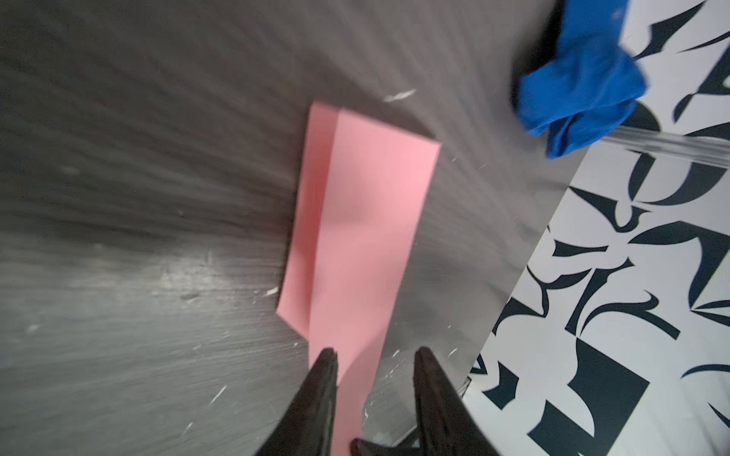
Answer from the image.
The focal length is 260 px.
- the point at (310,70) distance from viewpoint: 101 mm
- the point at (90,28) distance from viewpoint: 62 mm
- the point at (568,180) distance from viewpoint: 622 mm
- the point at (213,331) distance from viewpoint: 115 mm
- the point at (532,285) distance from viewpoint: 698 mm
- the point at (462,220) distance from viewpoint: 260 mm
